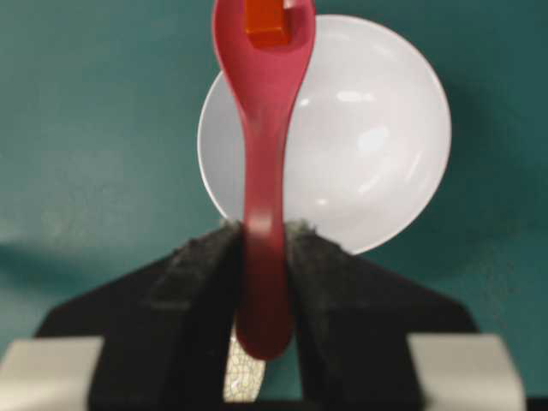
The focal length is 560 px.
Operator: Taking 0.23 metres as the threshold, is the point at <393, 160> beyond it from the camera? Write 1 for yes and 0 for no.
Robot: 1
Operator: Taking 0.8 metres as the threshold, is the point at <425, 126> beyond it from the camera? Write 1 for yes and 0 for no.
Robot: 0
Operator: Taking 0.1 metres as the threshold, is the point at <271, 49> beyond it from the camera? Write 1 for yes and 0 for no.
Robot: 1
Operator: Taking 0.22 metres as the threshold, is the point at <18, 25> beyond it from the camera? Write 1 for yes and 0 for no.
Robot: 1
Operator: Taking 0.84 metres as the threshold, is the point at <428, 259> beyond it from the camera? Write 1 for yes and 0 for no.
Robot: 0
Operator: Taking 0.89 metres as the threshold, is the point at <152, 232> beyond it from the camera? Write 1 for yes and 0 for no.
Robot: 0
